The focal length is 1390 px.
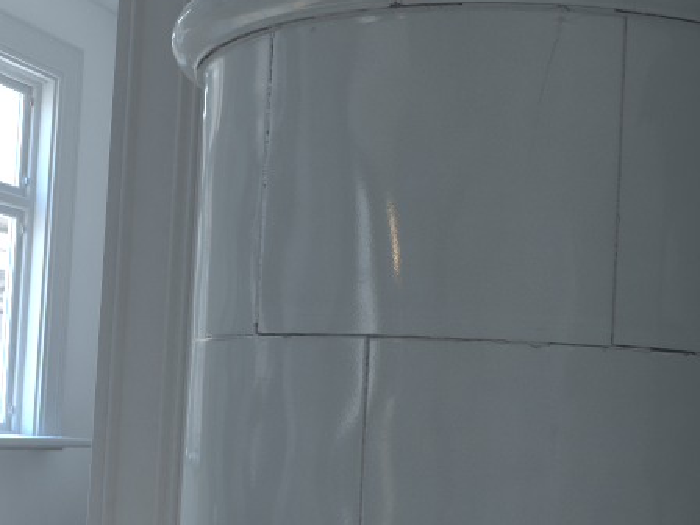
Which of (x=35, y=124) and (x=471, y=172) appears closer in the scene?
(x=471, y=172)

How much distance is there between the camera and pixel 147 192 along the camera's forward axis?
6.84ft

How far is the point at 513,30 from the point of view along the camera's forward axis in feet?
4.30

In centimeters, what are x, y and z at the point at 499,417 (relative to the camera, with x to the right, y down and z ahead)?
(14, 14, 127)

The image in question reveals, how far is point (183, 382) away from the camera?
2023 mm

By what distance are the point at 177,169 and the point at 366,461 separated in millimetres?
884

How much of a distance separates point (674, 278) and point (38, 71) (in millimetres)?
5198

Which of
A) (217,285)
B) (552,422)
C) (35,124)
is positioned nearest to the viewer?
(552,422)

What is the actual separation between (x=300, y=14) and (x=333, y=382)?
14.3 inches

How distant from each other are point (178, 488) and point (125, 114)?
570mm

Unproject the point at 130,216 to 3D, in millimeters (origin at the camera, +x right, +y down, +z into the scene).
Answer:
(-330, -69, 2090)

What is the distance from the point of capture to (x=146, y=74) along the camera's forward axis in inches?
83.1

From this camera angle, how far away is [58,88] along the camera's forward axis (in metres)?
6.27

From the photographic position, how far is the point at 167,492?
201 centimetres

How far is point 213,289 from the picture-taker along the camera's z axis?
1473 mm

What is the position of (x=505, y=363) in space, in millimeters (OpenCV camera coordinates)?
(143, 93, 1272)

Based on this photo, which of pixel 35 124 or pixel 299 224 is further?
pixel 35 124

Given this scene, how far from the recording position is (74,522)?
6464 millimetres

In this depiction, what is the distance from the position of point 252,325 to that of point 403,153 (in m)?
0.24

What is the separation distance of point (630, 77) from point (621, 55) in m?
0.02

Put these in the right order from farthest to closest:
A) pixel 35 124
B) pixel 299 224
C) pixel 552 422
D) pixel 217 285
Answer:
pixel 35 124
pixel 217 285
pixel 299 224
pixel 552 422

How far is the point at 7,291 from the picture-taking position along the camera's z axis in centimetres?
612

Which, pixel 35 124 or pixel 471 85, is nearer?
pixel 471 85
